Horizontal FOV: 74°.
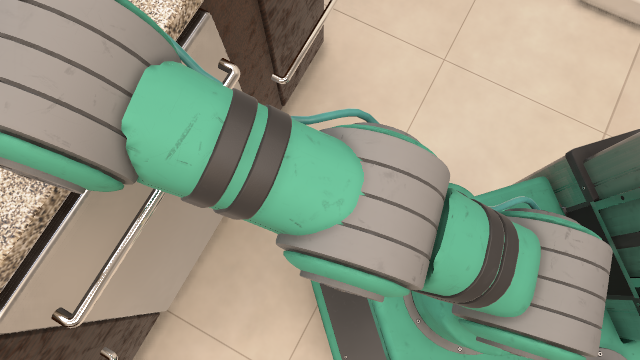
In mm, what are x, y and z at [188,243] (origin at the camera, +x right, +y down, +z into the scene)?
(-387, 187, 1249)

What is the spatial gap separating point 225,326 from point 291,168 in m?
1.308

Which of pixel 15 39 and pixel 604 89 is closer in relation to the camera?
pixel 15 39

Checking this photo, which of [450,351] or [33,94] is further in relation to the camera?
[450,351]

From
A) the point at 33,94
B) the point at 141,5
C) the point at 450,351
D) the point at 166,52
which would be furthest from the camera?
the point at 141,5

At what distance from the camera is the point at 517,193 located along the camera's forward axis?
1.968 ft

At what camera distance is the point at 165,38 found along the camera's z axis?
23.4 cm

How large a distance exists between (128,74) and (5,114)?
0.055 meters

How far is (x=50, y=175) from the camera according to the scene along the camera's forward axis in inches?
8.20

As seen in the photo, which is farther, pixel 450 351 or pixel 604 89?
pixel 604 89

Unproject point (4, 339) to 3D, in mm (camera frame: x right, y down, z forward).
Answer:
(-520, 263, 700)

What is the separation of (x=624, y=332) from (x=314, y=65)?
1346 millimetres

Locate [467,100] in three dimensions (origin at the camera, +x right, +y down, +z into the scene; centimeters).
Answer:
(56.1, -30.2, 161.4)

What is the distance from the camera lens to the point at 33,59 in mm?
187

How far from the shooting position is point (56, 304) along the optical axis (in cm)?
76.3

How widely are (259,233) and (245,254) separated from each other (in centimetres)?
8.6

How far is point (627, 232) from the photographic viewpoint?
0.500m

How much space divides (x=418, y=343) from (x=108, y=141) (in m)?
0.475

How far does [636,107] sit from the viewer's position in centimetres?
160.2

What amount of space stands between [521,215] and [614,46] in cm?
171.5

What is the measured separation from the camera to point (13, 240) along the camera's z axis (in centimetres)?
59.6

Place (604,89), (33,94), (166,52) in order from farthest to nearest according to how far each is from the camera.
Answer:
(604,89) → (166,52) → (33,94)

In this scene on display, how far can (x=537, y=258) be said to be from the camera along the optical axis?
0.334 m
